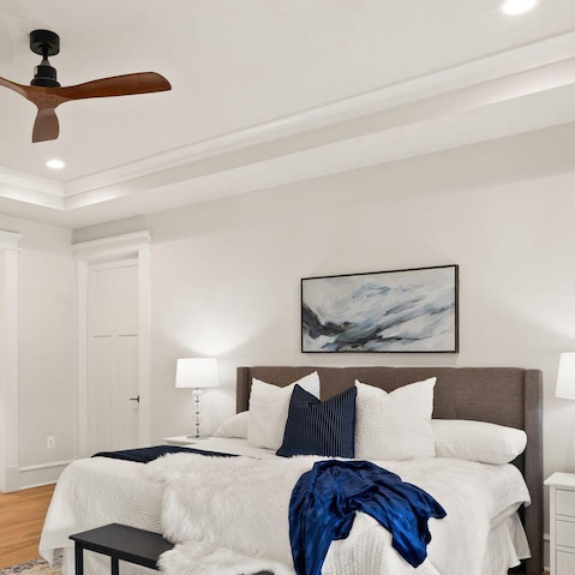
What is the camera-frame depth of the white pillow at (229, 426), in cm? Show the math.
Edges: (212, 436), (247, 435)
Physical span across the line of sight ≈ 24.4 cm
Span in pixels = √((247 - 212)² + (436 - 435)²) = 35 px
Focal length ≈ 640 px
Distance from the camera = focal length · physical span / span in pixels = 640 · 24.4 / 35 = 446.2 cm
